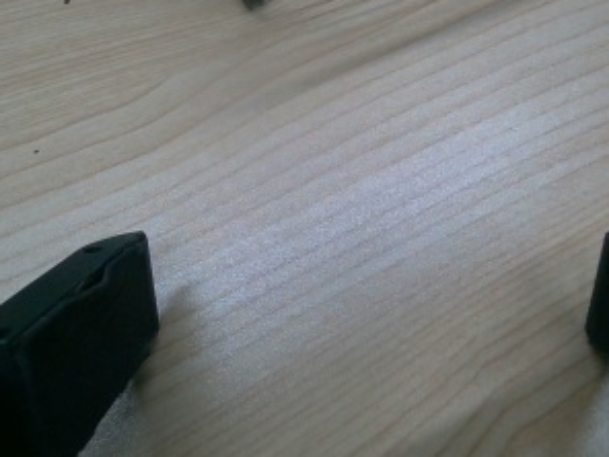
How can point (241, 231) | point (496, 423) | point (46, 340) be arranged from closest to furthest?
point (46, 340), point (496, 423), point (241, 231)

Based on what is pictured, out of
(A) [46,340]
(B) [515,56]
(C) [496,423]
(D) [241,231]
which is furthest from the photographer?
(B) [515,56]

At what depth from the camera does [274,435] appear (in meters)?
0.09

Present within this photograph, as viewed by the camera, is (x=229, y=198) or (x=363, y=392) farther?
(x=229, y=198)

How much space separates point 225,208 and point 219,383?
0.135 ft

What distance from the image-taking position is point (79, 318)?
67mm

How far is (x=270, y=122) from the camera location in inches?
4.84

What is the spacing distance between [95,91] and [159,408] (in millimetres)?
90

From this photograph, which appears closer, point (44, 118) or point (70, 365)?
point (70, 365)

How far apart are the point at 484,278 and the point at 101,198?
0.314 feet

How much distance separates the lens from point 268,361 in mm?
96

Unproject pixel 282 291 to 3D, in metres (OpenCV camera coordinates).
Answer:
(-0.005, 0.014, 0.102)

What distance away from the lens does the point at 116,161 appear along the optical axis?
0.393ft

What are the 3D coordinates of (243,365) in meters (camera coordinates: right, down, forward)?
(-0.013, 0.029, 0.096)

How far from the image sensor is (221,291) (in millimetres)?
103

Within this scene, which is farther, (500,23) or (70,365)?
(500,23)

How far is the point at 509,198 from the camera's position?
0.11 metres

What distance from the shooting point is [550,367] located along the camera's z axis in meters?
0.09

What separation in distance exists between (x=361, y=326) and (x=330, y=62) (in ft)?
0.26

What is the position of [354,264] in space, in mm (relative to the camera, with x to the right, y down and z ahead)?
(12, 8, 104)

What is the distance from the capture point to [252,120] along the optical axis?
0.12 m

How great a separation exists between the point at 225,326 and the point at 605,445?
0.267 ft

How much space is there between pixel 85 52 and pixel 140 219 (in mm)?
62
